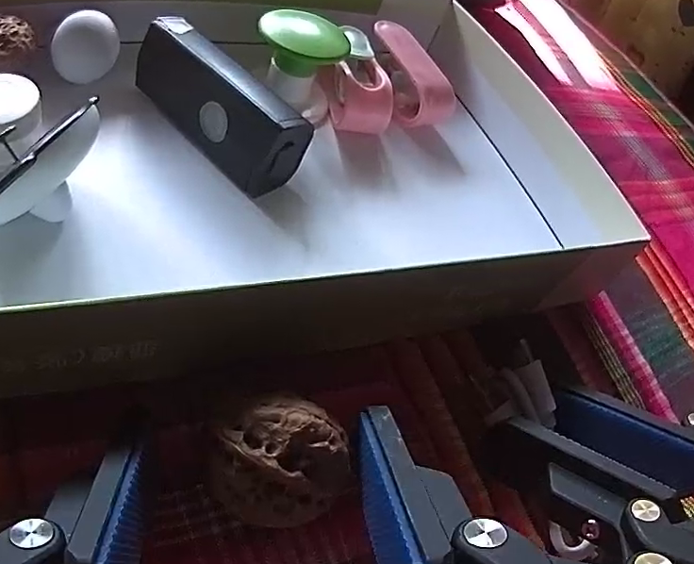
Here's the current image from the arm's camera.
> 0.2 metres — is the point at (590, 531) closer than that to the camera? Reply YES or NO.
YES
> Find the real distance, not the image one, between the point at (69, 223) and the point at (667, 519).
about 0.166 metres
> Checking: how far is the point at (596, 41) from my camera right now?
about 0.420 metres
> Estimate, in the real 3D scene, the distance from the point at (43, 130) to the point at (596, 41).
about 0.427 metres
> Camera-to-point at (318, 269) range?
about 0.168 metres
